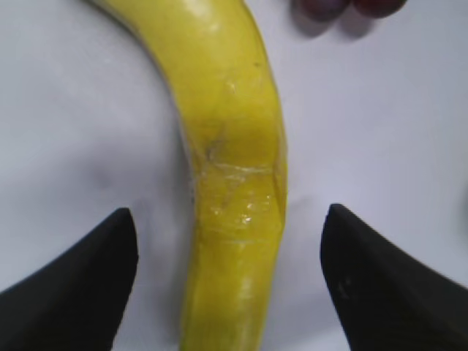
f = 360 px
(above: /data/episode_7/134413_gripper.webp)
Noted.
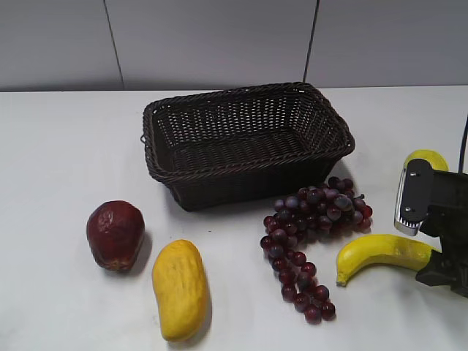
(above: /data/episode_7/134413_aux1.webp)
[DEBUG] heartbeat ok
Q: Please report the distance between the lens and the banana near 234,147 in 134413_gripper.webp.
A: 0.108 m
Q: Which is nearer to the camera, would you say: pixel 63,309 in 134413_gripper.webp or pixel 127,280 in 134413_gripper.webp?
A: pixel 63,309 in 134413_gripper.webp
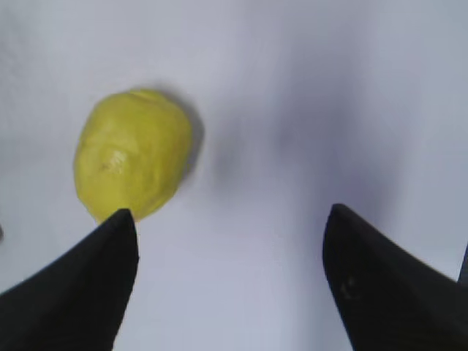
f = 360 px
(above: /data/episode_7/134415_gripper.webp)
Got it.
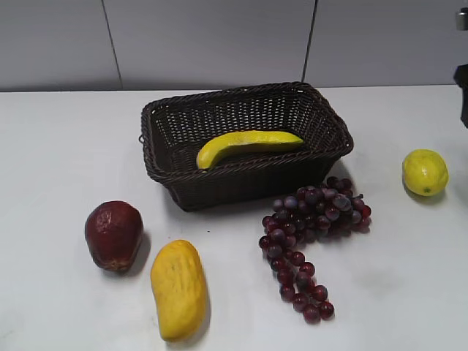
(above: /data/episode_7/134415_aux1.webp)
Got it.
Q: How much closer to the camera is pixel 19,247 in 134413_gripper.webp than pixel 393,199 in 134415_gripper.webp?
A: 0.138 m
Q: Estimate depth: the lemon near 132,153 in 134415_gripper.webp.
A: 0.177 m
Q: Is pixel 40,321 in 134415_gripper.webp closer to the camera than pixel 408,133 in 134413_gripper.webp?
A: yep
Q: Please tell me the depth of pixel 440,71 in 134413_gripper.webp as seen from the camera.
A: 0.143 m
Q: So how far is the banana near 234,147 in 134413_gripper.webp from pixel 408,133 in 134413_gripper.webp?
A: 0.081 m
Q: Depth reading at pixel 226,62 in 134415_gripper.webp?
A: 0.223 m
